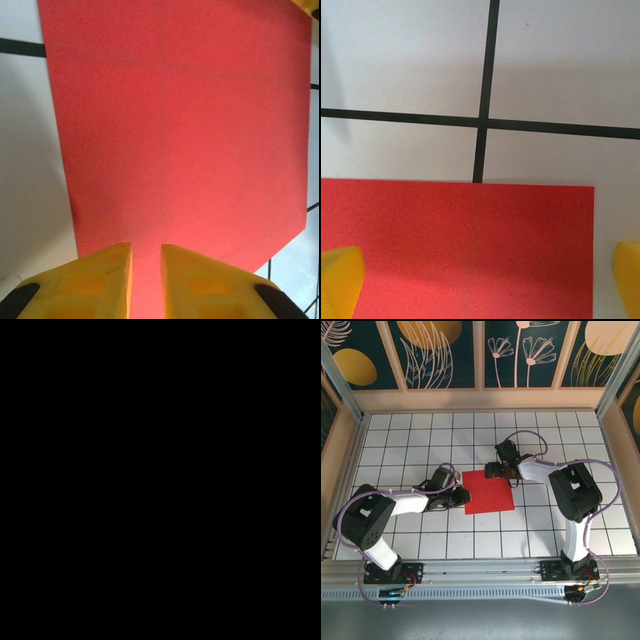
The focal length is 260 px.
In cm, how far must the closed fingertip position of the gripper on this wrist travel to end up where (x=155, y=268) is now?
2.5

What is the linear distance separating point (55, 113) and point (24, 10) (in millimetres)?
29

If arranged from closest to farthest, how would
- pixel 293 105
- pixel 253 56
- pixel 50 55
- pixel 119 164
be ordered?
pixel 50 55 < pixel 119 164 < pixel 253 56 < pixel 293 105

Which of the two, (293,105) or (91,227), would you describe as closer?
(91,227)

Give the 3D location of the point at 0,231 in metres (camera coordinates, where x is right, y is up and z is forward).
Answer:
(-0.046, -0.021, 0.072)

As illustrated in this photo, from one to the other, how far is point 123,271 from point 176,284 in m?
0.015

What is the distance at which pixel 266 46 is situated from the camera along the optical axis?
0.157 m

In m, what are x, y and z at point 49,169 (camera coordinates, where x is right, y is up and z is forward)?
(-0.035, -0.003, 0.080)

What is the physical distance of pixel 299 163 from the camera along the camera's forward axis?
0.206 m

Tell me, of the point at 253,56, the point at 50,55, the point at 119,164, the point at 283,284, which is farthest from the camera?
the point at 283,284

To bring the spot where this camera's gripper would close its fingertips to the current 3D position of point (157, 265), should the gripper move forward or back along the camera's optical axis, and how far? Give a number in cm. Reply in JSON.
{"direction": "forward", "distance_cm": 2.2}

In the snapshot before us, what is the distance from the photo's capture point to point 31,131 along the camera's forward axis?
75 mm

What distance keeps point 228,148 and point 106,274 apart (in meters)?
0.096

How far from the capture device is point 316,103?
21.5cm

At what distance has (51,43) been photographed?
0.077 meters

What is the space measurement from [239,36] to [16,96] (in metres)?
0.115

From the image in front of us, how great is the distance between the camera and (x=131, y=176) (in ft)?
0.333

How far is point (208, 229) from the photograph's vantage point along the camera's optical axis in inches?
5.43

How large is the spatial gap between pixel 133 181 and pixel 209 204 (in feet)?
0.169

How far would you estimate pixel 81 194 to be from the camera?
8.8 centimetres

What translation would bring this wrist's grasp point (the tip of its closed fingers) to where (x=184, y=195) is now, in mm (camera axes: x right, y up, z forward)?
(16, 18, 29)

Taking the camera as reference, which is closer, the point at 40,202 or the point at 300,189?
the point at 40,202

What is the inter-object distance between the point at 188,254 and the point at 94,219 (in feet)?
0.114

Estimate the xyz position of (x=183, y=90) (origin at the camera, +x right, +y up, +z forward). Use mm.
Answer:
(10, 30, 115)

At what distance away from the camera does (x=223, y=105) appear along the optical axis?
0.135m

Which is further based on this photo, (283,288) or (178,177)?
(283,288)

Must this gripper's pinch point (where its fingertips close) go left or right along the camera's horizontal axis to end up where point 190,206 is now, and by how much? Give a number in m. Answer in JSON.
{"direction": "right", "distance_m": 0.020}
